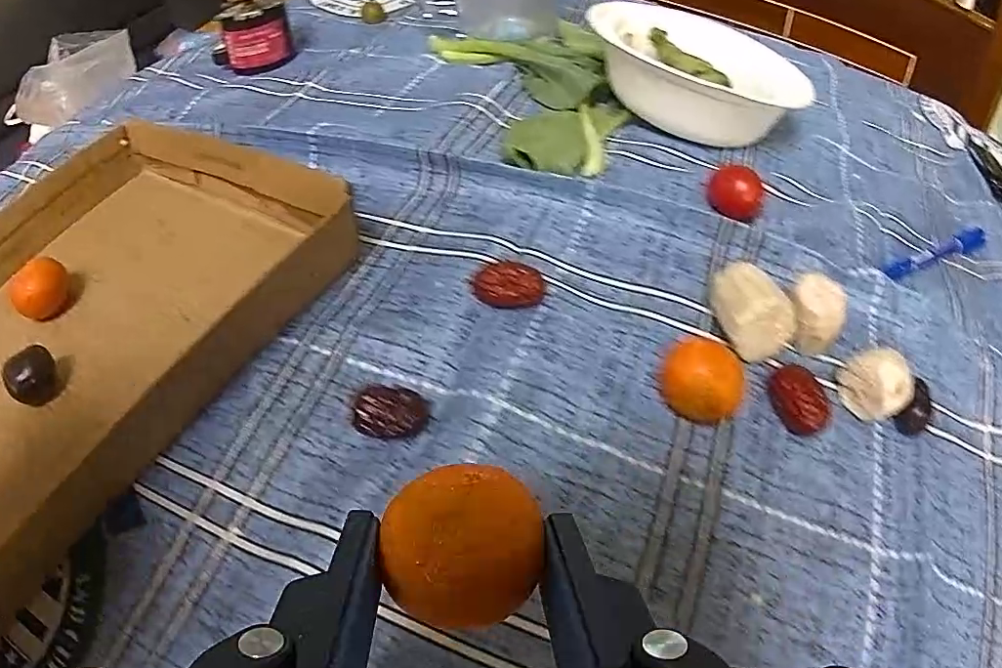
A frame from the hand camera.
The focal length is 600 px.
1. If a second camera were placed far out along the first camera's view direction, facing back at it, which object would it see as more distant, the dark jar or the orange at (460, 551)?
the orange
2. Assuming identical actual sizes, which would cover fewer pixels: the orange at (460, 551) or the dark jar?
the dark jar
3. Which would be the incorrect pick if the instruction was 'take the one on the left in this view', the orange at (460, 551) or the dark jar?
the orange
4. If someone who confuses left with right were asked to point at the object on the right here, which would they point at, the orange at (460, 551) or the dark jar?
the dark jar
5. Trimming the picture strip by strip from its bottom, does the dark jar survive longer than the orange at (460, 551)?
yes
